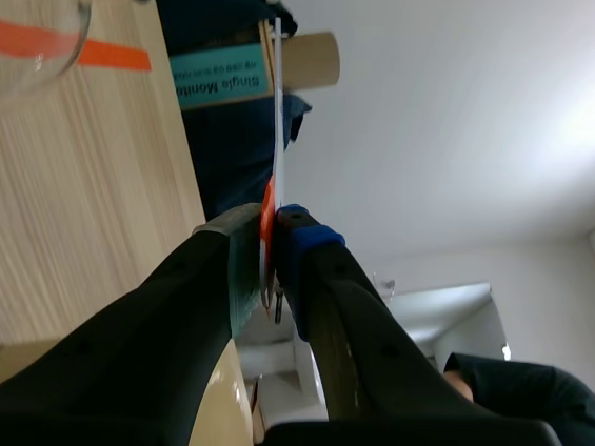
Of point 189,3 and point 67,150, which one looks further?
point 189,3

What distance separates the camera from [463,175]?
1625mm

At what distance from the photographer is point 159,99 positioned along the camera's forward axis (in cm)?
43.8

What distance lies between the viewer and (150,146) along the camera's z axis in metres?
0.403

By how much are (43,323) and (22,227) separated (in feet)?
0.180

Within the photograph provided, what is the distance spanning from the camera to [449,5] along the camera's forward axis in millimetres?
964

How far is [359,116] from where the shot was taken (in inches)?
51.09

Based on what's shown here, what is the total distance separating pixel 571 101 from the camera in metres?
1.271

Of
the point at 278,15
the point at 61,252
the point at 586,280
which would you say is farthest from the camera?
the point at 586,280

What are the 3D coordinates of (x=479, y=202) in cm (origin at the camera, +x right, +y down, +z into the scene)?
(82.3, -9.3, 182.6)

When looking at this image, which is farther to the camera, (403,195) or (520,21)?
(403,195)

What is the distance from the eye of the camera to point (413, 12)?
978mm

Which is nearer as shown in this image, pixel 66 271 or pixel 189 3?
pixel 66 271

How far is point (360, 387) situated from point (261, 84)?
1.756 feet

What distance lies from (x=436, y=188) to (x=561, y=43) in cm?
73.6

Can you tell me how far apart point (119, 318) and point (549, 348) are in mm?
2498

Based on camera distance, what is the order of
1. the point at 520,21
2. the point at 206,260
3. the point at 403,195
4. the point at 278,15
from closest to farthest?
the point at 206,260, the point at 278,15, the point at 520,21, the point at 403,195

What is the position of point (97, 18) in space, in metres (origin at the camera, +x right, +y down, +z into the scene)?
(-0.163, -0.167, 0.331)

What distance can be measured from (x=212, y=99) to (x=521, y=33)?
921 mm

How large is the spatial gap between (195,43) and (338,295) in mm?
525

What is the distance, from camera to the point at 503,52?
1091mm

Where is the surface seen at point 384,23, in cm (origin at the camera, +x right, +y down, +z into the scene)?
(21.9, -49.9, 100.2)

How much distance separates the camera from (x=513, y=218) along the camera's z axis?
1982 mm
